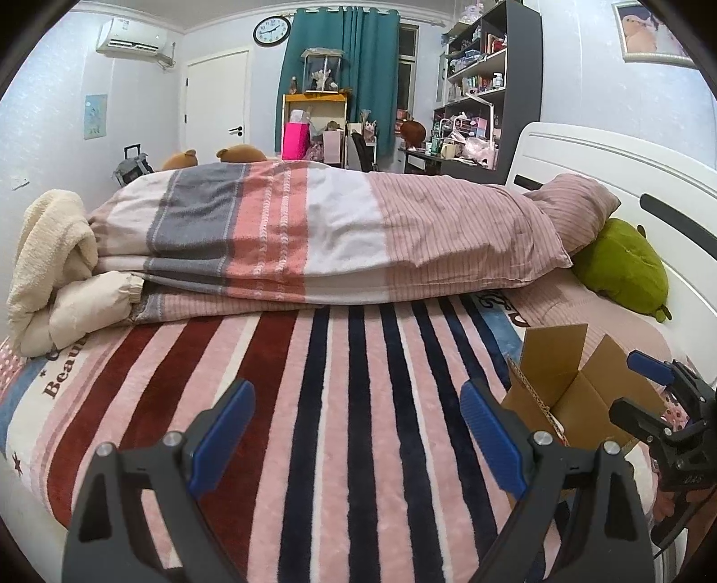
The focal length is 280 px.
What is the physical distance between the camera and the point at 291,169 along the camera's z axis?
0.63m

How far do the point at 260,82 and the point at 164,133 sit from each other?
1173mm

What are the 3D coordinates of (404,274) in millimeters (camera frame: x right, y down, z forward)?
(90, -33, 539)

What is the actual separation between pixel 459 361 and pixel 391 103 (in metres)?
2.71

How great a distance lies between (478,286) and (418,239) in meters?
0.17

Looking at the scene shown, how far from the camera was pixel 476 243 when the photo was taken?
52.7 cm

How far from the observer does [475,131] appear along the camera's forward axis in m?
1.70

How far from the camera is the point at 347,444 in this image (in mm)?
310

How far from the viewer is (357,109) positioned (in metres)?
2.32

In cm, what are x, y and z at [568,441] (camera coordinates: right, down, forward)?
(31.5, 21.8, 27.7)

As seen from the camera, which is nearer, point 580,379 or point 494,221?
point 580,379

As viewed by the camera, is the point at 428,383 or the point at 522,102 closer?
the point at 428,383

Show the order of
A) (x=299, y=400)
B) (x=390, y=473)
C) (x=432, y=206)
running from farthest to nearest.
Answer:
(x=432, y=206) > (x=299, y=400) > (x=390, y=473)

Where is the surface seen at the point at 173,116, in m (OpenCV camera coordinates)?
(-2.076, -2.021, 2.127)

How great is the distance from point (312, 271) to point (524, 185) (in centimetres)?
123.5

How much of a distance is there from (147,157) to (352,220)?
2.78 m

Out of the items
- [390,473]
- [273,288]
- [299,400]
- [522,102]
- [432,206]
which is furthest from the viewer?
[522,102]

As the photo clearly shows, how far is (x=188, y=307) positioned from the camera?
47.2 centimetres

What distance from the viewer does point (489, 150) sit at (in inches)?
52.56

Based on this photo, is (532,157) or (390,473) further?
(532,157)

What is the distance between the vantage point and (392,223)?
553 mm

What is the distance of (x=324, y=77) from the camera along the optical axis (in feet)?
6.67

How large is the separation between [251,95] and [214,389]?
308.2 centimetres
